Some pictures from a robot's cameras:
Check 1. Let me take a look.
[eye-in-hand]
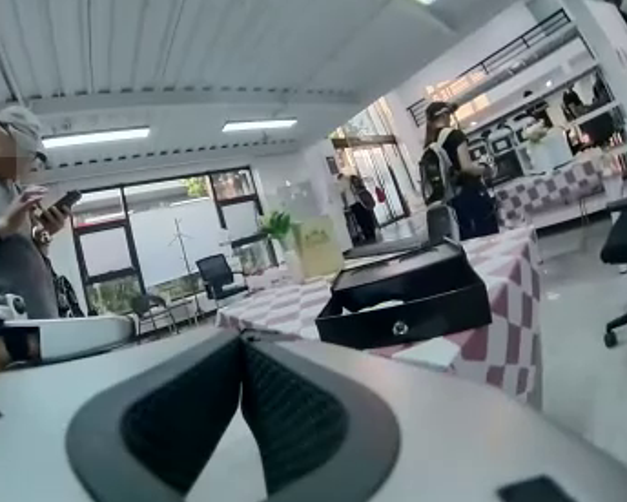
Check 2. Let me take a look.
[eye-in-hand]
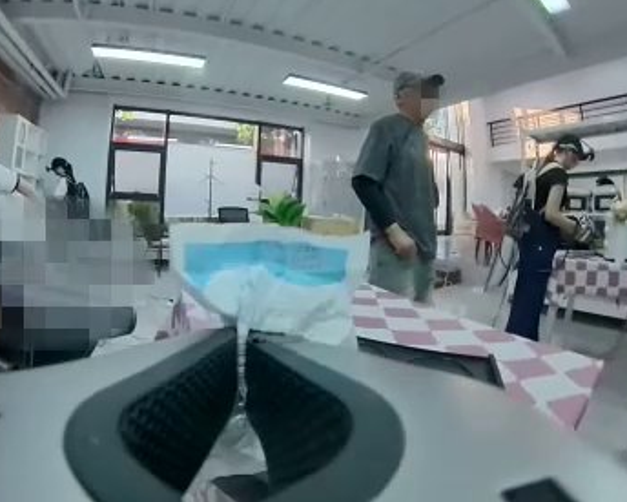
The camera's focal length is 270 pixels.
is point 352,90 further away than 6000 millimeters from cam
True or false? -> False.
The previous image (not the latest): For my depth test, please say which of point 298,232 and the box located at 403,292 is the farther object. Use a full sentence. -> Of point 298,232 and the box located at 403,292, the more distant from the viewpoint is point 298,232.
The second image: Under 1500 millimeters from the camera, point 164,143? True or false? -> False.
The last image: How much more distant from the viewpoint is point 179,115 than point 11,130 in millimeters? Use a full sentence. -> The distance from the camera to point 179,115 exceeds that to point 11,130 by 2043 millimeters.
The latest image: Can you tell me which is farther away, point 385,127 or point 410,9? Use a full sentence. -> Of point 385,127 and point 410,9, the one with the larger depth is point 410,9.
